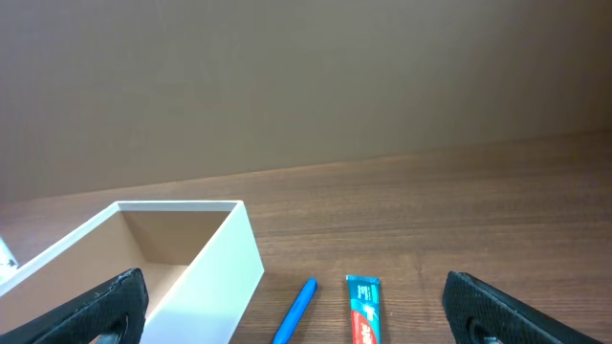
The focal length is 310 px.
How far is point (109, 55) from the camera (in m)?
0.569
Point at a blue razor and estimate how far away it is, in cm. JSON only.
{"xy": [297, 311], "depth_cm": 29.8}
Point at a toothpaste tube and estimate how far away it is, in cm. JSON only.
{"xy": [364, 308], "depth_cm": 28.7}
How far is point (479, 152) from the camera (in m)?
0.556
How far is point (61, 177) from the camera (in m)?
0.712
